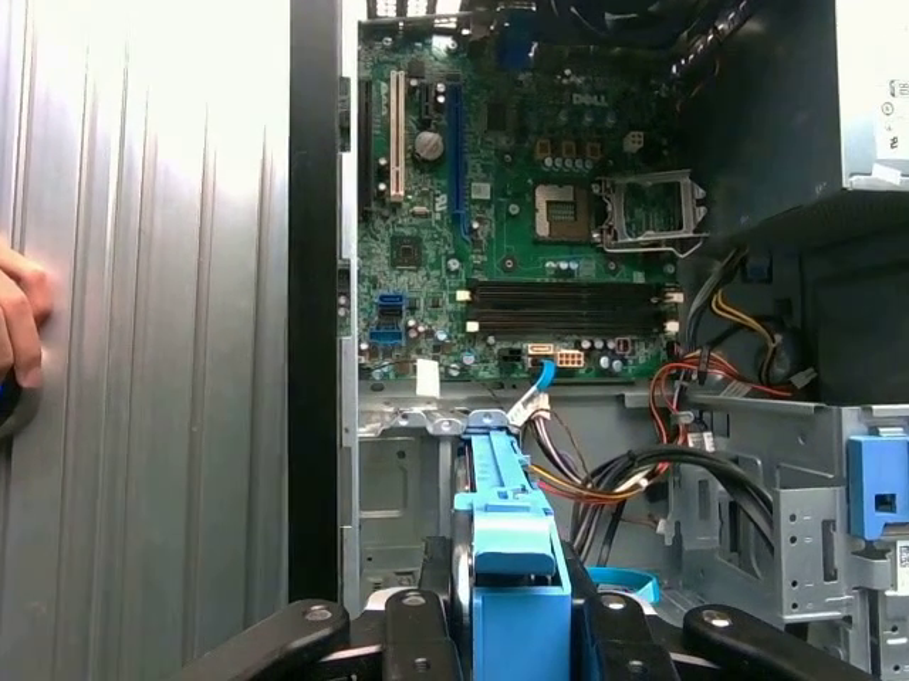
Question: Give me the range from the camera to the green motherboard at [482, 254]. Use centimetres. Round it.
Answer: About 39cm

